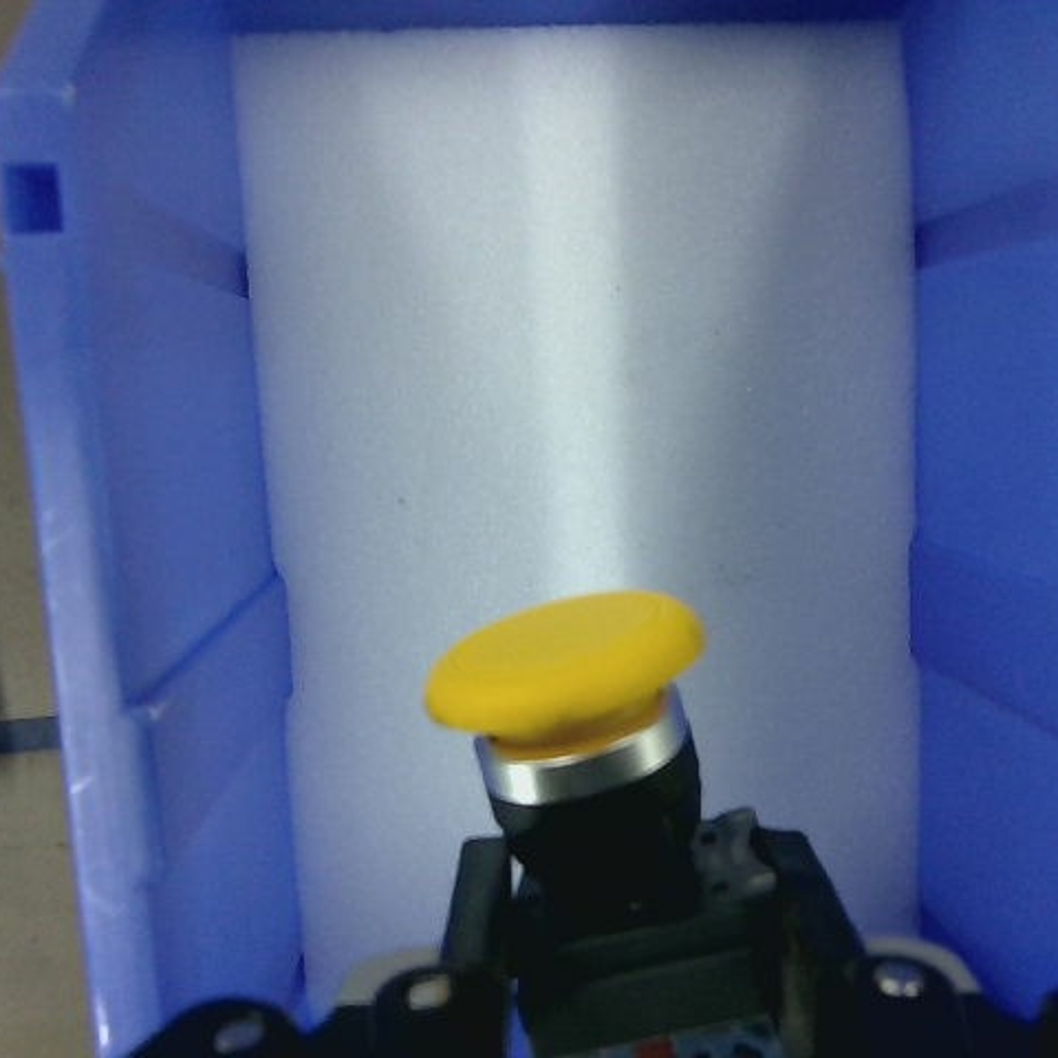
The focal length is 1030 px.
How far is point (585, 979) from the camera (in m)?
0.14
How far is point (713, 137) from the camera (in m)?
0.27
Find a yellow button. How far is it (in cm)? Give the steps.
Location: (560, 677)
Opposite edges: (435, 718), (702, 635)
Size in the image = sqrt((702 - 435)**2 + (718 - 635)**2) = 280 px
True size ~ 4.0 cm
Depth = focal length * true size / size in the image = 1030 * 4.0 / 280 = 14.7 cm
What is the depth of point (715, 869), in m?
0.14
